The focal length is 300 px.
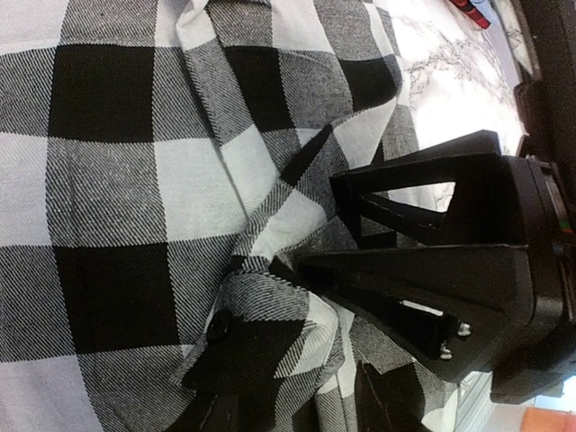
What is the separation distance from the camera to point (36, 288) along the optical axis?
0.073 m

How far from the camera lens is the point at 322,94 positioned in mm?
129

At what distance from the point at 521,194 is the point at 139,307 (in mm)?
135

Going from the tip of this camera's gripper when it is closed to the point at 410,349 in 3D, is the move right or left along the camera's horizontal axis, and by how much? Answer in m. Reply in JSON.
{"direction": "right", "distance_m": 0.044}

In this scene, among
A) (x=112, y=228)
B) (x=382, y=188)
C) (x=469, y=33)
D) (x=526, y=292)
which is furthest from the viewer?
(x=469, y=33)

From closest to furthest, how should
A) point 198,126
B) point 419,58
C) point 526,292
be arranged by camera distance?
point 526,292, point 198,126, point 419,58

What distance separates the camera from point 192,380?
89 mm

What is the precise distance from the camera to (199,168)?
0.352 feet

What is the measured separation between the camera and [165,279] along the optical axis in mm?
96

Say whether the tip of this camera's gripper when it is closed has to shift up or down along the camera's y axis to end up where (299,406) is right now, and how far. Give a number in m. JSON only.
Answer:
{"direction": "down", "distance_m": 0.027}

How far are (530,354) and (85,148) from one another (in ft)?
0.496

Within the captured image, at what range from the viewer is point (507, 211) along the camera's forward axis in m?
0.089

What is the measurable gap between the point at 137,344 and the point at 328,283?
74 millimetres

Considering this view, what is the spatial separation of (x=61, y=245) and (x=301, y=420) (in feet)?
0.408

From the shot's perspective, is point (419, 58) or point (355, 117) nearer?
point (355, 117)

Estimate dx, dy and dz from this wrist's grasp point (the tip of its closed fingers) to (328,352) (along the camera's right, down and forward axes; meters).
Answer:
(0.012, -0.004, 0.014)

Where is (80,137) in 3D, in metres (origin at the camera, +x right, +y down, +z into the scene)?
(-0.073, -0.029, 0.084)

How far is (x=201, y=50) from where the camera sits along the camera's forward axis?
0.331ft

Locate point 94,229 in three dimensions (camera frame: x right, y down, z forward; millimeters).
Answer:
(-62, 2, 81)

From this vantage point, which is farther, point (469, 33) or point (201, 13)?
point (469, 33)

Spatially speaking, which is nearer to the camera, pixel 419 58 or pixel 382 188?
pixel 382 188

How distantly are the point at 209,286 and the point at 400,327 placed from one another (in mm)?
74

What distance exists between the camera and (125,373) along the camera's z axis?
0.087 m

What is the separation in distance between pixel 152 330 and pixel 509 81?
649mm

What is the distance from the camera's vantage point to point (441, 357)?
3.67 inches

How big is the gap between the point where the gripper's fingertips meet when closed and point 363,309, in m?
0.036

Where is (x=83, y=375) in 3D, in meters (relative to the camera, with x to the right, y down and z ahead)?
(-0.073, 0.053, 0.079)
